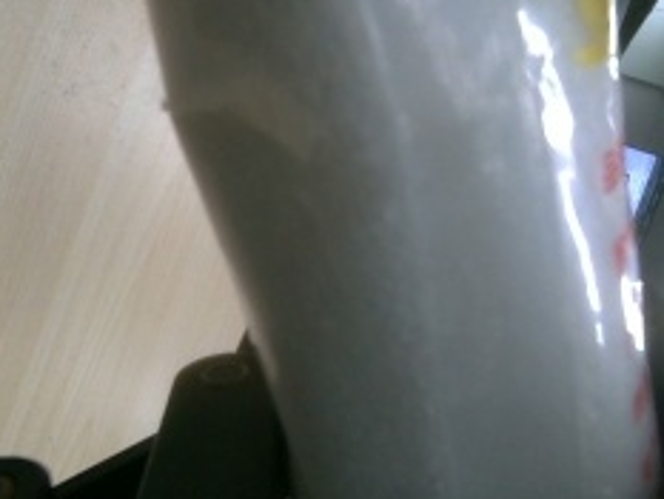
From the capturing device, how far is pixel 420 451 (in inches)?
2.48

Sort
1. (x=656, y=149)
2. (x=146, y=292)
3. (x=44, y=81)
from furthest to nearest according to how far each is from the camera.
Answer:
(x=656, y=149) → (x=146, y=292) → (x=44, y=81)

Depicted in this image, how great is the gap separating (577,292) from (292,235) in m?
0.029

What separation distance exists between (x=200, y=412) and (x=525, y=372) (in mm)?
35

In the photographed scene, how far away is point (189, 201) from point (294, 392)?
0.294 meters

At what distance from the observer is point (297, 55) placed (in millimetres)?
55

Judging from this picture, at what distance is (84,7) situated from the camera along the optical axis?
0.221 metres

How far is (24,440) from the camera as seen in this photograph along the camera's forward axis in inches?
11.45

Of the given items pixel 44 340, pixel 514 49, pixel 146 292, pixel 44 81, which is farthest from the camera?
pixel 146 292

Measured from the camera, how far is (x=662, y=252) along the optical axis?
330.7 centimetres

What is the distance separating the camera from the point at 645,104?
126.35 inches

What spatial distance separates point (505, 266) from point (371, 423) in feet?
0.069

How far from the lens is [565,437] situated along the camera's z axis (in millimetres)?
63

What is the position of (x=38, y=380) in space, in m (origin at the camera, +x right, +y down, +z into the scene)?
(-0.127, 0.057, 0.283)

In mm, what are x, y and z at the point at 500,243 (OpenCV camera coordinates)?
(16, -1, 59)

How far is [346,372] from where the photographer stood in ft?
0.207

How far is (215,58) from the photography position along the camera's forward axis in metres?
0.059

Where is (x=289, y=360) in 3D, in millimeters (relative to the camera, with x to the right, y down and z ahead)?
(-4, 12, 66)

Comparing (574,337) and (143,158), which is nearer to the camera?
(574,337)

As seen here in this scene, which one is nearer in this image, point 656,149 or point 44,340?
point 44,340

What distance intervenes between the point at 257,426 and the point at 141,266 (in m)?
0.277

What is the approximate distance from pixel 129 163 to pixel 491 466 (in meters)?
0.253

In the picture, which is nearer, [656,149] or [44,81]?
[44,81]
